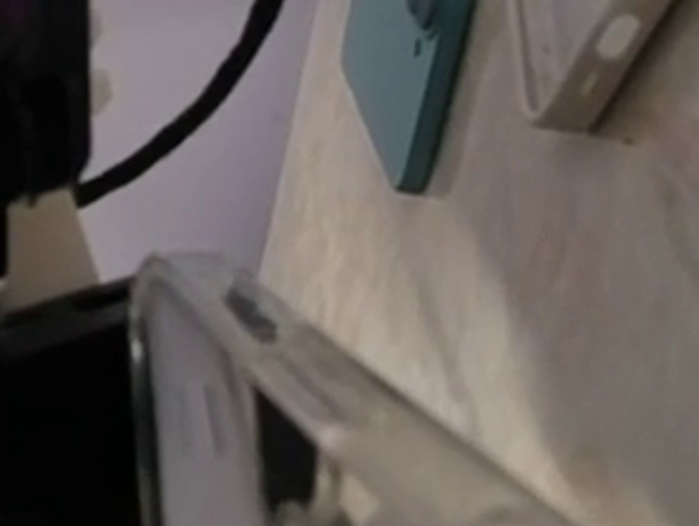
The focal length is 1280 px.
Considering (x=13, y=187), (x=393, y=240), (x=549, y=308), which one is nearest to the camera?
(x=13, y=187)

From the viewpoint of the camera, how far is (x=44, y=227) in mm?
210

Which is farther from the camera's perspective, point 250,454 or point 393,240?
point 393,240

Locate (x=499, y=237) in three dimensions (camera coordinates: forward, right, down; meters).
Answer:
(0.303, 0.035, -0.006)

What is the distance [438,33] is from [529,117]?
10.6cm

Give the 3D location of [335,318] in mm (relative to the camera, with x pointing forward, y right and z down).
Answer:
(471, -5, 20)

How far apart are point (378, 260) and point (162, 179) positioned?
32.7 cm

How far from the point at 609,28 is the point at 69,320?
4.25 inches

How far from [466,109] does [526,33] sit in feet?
0.235

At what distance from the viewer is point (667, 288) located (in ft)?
0.698

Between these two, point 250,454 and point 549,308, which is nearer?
point 250,454

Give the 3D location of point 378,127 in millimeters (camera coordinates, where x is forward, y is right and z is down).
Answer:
(414, 9, -44)

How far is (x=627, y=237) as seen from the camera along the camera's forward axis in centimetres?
23.2

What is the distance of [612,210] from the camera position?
0.241 meters

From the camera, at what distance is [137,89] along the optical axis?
2.274 ft

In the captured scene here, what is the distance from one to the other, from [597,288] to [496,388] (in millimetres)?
54

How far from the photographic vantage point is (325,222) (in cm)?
52.6

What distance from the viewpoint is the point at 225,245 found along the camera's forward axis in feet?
2.445

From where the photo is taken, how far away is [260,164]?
2.386 ft

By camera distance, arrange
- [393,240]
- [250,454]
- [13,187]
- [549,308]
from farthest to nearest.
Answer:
[393,240] > [549,308] > [13,187] > [250,454]

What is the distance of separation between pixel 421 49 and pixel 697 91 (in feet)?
0.558

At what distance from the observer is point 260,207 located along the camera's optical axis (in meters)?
0.738
